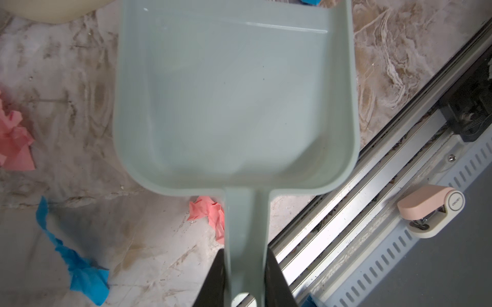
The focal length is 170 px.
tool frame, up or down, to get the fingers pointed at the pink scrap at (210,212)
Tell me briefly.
Go down.
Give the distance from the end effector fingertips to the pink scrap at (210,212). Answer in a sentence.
Measured at the fingertips, my distance to the pink scrap at (210,212) is 9.7 cm.
